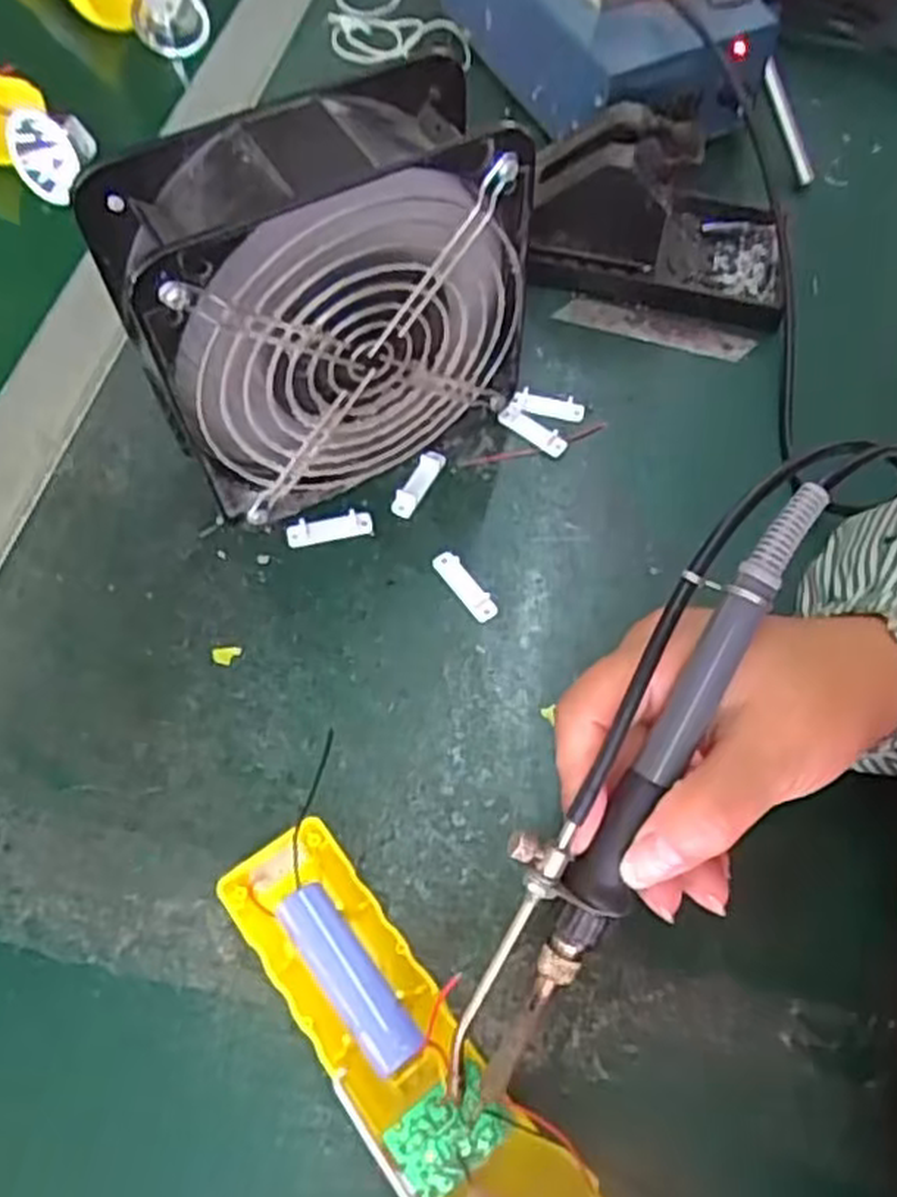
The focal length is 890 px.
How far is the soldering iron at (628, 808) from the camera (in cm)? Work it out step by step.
Opposite edges: (819, 448), (454, 1097)
True size parallel to the image plane ≈ 21.2 cm
Size in the image = √((819 - 454)² + (1097 - 448)²) = 745 px
Distance = focal length · true size / size in the image = 890 · 21.2 / 745 = 25.3 cm
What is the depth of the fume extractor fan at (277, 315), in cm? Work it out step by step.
Opposite edges: (125, 333), (535, 148)
True size parallel to the image plane ≈ 18.0 cm
Size in the image = √((535 - 125)² + (333 - 148)²) = 450 px
Distance = focal length · true size / size in the image = 890 · 18.0 / 450 = 35.6 cm
